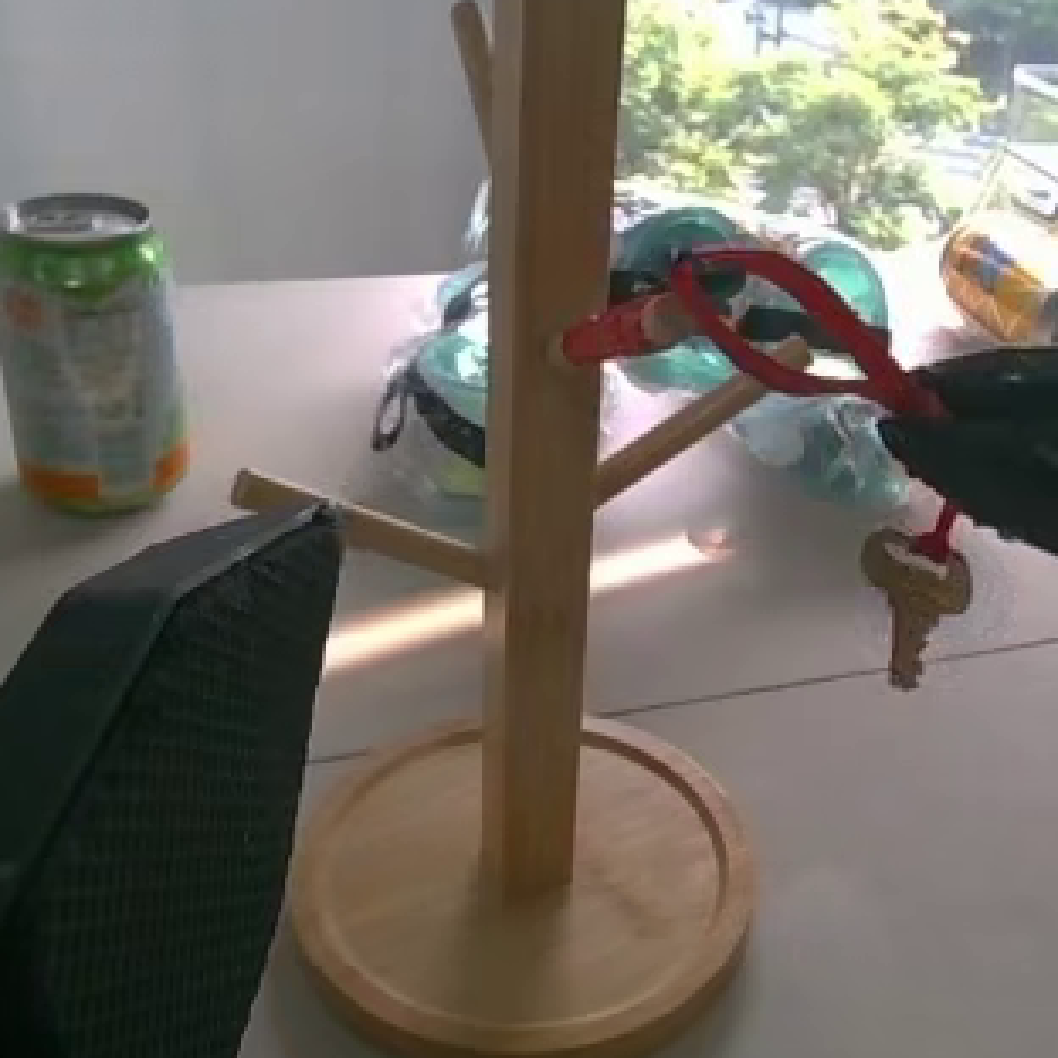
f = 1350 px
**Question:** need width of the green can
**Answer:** Approximately 5.9 centimeters

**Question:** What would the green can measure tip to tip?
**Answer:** Approximately 11.6 centimeters

